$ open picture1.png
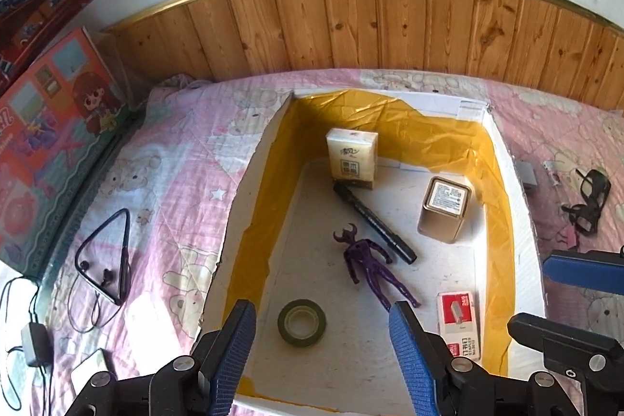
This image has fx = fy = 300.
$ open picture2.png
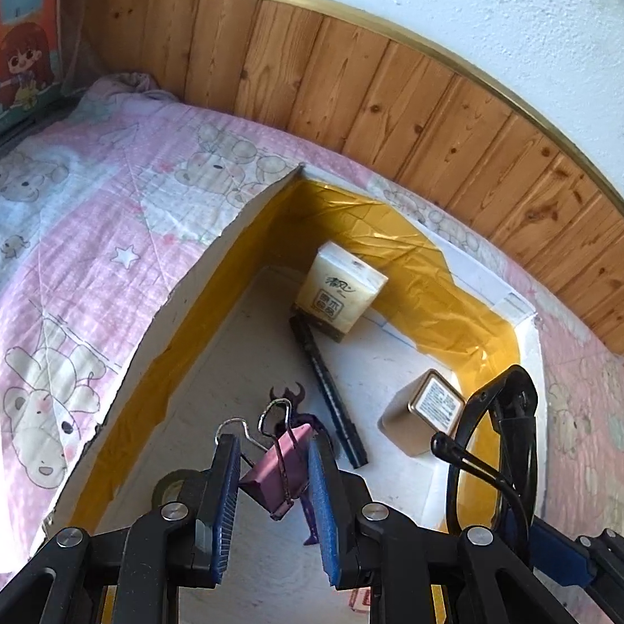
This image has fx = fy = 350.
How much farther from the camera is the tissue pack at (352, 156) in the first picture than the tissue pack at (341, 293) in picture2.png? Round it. 7 centimetres.
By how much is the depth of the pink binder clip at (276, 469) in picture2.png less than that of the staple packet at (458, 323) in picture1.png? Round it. 13 centimetres.
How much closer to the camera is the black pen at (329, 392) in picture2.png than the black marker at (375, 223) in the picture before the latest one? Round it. 6 centimetres.
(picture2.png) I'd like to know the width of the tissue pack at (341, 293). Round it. Around 5 centimetres.
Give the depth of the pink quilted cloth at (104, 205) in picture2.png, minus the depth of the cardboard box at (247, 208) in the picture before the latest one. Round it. 7 centimetres.
